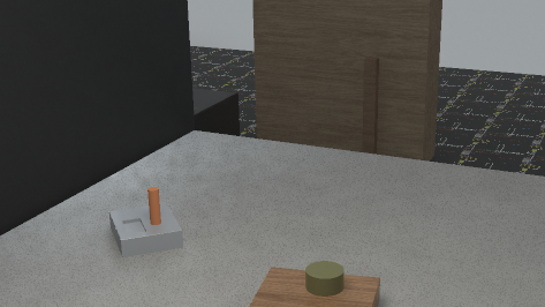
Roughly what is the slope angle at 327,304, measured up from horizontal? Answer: ~0°
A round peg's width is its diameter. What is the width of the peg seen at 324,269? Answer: ~4 centimeters
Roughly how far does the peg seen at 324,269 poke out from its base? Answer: ~2 centimeters
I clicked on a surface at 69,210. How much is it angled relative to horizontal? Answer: ~0°
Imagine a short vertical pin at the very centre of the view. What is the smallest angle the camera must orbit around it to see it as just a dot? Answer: ~71°
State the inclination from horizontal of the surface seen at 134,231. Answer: ~6°
